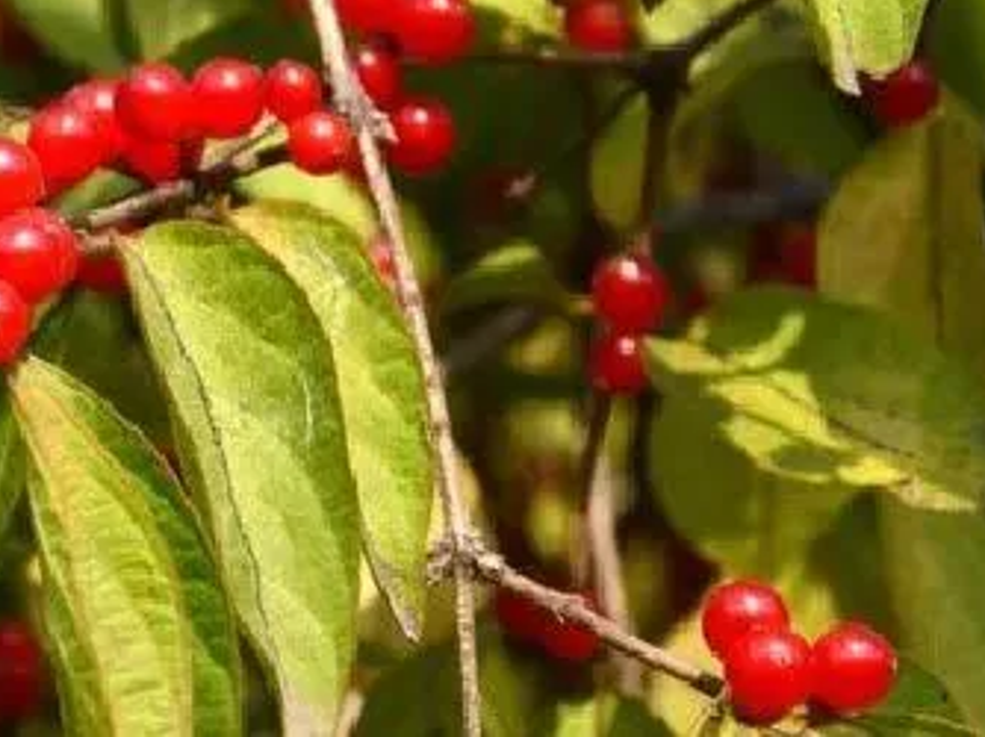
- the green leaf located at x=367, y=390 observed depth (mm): 324
